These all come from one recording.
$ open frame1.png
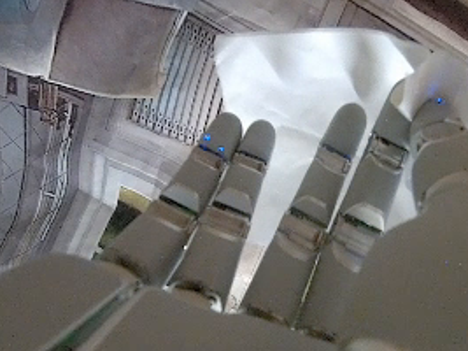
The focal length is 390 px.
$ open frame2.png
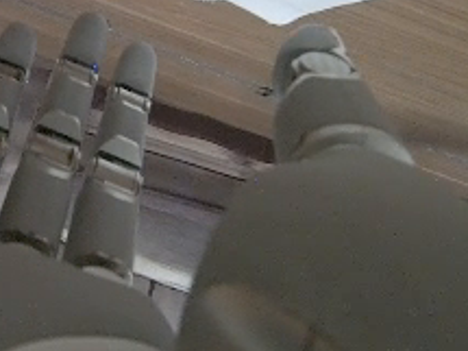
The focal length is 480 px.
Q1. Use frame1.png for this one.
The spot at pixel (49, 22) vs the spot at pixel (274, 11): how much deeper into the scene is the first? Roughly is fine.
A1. It's 92 mm deeper.

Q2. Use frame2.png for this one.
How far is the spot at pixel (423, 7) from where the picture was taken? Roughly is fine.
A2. 239 mm or so.

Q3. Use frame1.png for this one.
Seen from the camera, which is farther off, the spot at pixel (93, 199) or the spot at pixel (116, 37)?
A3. The spot at pixel (93, 199) lies farther out.

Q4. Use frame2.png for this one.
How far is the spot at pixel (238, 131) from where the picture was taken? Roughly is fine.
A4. Close to 743 mm.

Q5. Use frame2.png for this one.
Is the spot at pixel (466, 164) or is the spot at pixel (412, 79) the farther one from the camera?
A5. It would be the spot at pixel (466, 164).

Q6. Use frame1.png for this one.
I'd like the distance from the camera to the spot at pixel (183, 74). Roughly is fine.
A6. Around 652 mm.

